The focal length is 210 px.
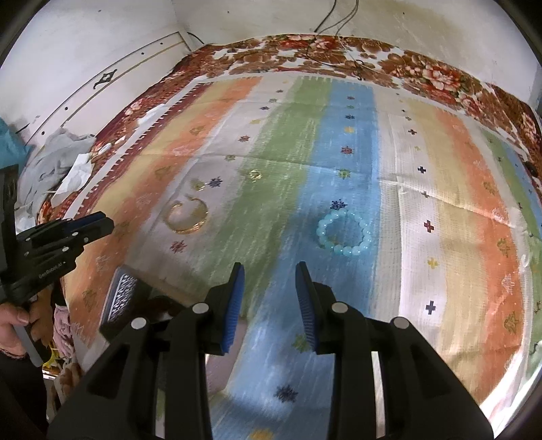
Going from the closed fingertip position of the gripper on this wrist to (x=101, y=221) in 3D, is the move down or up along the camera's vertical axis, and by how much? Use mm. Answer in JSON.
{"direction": "up", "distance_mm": 34}

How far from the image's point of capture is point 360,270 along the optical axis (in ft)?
0.706

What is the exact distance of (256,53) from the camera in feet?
2.310

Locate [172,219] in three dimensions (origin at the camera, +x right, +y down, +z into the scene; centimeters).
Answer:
(-15.1, 0.0, 29.4)

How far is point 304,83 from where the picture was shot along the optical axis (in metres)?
0.502

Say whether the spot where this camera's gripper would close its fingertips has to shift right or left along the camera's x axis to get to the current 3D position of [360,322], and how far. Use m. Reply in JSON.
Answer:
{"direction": "right", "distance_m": 0.034}

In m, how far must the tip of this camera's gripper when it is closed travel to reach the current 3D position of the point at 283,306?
0.096

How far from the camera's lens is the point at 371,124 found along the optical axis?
362mm

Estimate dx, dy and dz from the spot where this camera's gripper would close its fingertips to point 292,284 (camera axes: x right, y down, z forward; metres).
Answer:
(0.023, 0.036, 0.092)

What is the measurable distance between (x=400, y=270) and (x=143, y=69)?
1259 mm

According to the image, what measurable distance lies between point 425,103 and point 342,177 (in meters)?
0.467

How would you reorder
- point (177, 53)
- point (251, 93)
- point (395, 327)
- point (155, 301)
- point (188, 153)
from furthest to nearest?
1. point (177, 53)
2. point (251, 93)
3. point (188, 153)
4. point (155, 301)
5. point (395, 327)

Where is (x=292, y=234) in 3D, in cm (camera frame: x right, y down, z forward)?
(2.7, 1.9, 25.8)

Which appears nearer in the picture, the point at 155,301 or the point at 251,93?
the point at 155,301

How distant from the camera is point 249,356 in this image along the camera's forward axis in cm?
17.7

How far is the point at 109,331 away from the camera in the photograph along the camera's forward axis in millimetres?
160

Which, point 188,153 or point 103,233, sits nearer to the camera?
point 103,233

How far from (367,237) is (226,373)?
8.78 inches

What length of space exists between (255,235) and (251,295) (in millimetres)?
78

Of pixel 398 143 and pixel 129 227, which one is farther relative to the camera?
pixel 398 143

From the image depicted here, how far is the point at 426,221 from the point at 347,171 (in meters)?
0.145

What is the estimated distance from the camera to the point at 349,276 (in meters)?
0.214

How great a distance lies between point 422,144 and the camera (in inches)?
12.55

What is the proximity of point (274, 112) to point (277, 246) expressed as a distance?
0.317 metres

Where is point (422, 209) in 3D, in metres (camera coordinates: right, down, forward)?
(0.223, -0.014, 0.246)

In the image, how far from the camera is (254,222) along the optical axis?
0.903 ft

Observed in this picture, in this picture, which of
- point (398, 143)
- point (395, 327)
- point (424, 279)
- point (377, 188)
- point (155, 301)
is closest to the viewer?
point (395, 327)
